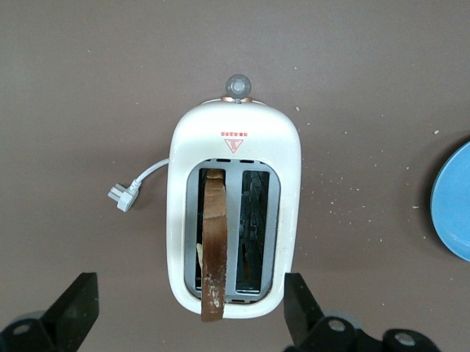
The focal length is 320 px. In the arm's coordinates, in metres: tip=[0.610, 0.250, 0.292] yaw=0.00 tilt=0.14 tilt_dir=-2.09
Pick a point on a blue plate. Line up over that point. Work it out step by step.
Blue plate: pixel (450, 193)
Where the gripper would land: (206, 213)
Error right in the picture ≈ 0.327 m
Error up in the picture ≈ -0.050 m (measured in the arm's xy plane; from this camera angle, the point appears above the landing spot)
Picture right, in the arm's axes = (cos(yaw), sin(yaw)) = (cos(0.00), sin(0.00)) = (1.000, 0.000)
Picture up, in the arm's axes = (-sin(yaw), cos(yaw)) = (0.000, 1.000)
Move = error right × picture right + error up × picture up = 0.327 × (1.000, 0.000) + (-0.050) × (0.000, 1.000) = (0.327, -0.050) m
Target = tip + move = (0.610, 0.250) + (0.327, -0.050) = (0.937, 0.200) m
Length of the move = √(0.327² + (-0.050)²) = 0.331 m
Lined up already (within 0.02 m)? 0.331 ≥ 0.02, so no
